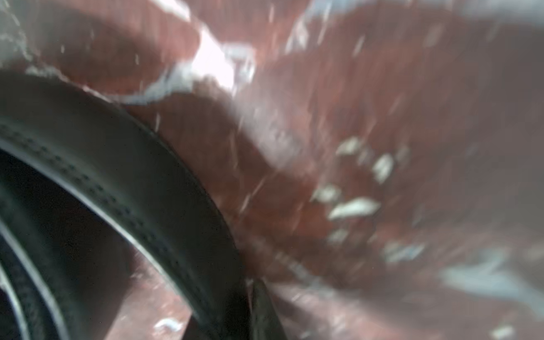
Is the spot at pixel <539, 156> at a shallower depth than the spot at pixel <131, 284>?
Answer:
Yes
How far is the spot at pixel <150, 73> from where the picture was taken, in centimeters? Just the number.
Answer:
8.1
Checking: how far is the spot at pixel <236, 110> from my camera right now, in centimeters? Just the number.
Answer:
8.0
